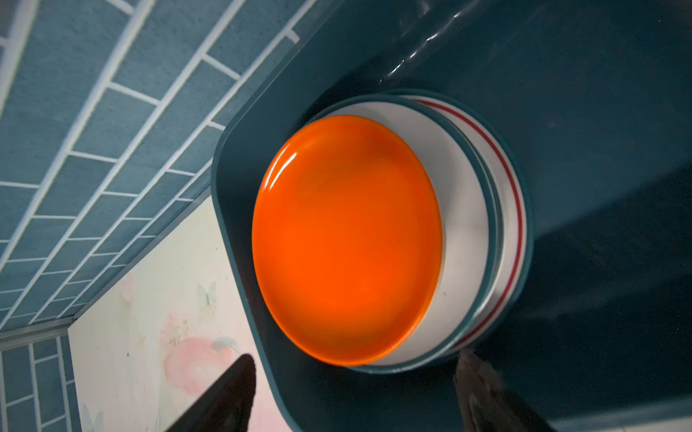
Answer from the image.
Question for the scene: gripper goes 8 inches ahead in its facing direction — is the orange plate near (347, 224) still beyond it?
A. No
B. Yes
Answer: A
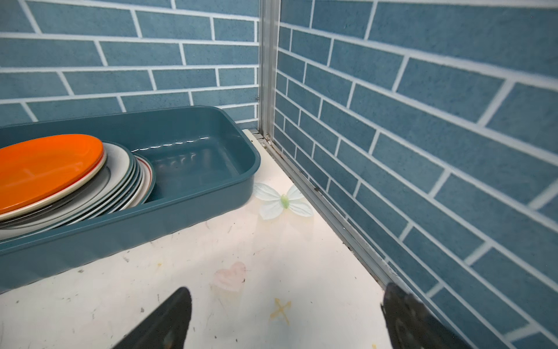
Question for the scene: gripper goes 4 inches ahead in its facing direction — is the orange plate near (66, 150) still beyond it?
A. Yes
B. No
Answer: A
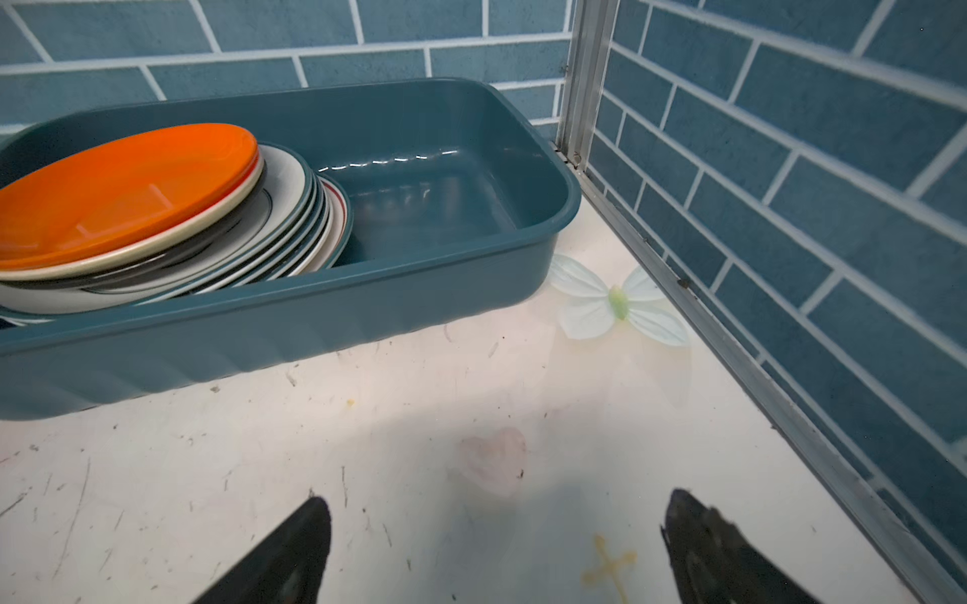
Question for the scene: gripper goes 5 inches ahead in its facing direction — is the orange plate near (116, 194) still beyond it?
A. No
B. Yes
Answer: B
